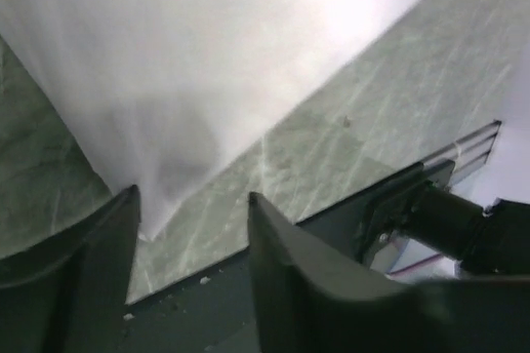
Prompt: Tell me the sideways distance I'd have to cover to line up with the white cloth at (x=174, y=26).
Response: 0.9cm left.

Prompt: What's the camera depth reading for the white cloth at (x=174, y=26)?
Response: 16.2cm.

